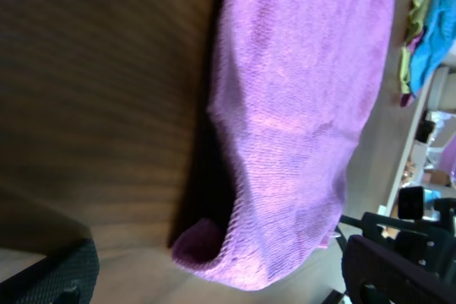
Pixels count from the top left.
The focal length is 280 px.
**Question:** How deep is the cloth near (301, 54) relative to the fingertips, in the gripper's pointing direction?
**Answer:** 11.5cm

**Question:** Say the move that gets the fingers lined up with the cloth near (301, 54).
**Answer:** right 5.6cm, up 5.1cm

